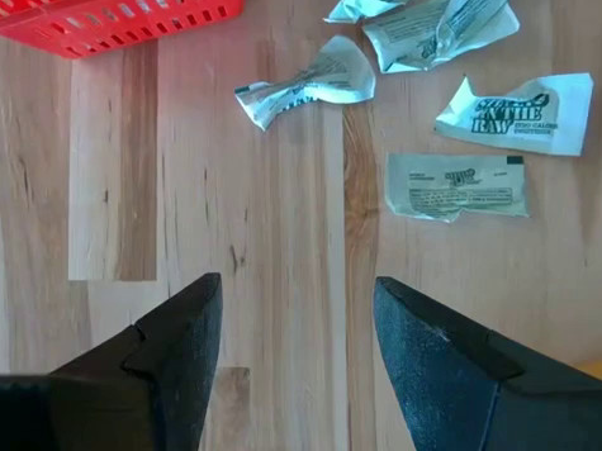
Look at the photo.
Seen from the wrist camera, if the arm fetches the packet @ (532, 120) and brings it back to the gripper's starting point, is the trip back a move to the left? yes
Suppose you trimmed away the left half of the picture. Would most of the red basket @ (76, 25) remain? no
